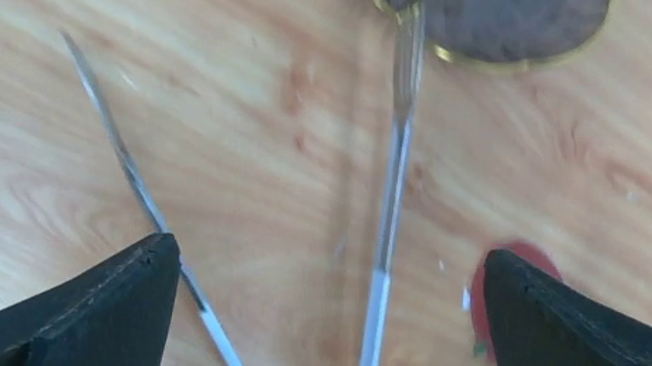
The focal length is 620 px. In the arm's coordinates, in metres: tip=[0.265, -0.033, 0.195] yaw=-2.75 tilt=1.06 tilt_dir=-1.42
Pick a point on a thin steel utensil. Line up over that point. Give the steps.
Thin steel utensil: at (219, 338)
Where the gripper would land: (195, 260)
Gap right in the picture ≈ 0.014 m
Gap up in the picture ≈ -0.040 m
Picture right, in the arm's axes = (cos(yaw), sin(yaw)) = (cos(-2.75), sin(-2.75)) = (-0.924, -0.382)
Picture up, in the arm's axes = (-sin(yaw), cos(yaw)) = (0.382, -0.924)
Move = gap right × picture right + gap up × picture up = 0.014 × (-0.924, -0.382) + (-0.040) × (0.382, -0.924) = (-0.028, 0.032) m
New position = tip + move = (0.265, -0.033) + (-0.028, 0.032) = (0.237, -0.001) m
Distance to move = √((-0.028)² + 0.032²) = 0.043 m
Lined up already (within 0.02 m)? 0.043 ≥ 0.02, so no
